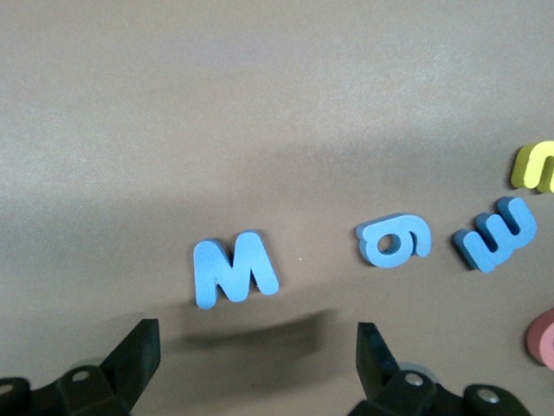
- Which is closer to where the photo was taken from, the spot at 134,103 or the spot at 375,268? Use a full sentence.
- The spot at 134,103 and the spot at 375,268 differ in depth, and the closer of them is the spot at 134,103.
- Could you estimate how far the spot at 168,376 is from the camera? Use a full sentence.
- Along the camera's viewing axis, the spot at 168,376 is 163 mm out.
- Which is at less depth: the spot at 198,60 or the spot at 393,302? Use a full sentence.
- Between the spot at 198,60 and the spot at 393,302, the one that comes first in depth is the spot at 198,60.
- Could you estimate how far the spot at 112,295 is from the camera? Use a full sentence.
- Along the camera's viewing axis, the spot at 112,295 is 155 mm out.
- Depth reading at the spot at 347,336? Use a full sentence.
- Seen from the camera, the spot at 347,336 lies at a depth of 171 mm.
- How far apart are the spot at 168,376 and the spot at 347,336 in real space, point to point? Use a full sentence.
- The direct distance between the spot at 168,376 and the spot at 347,336 works out to 91 mm.
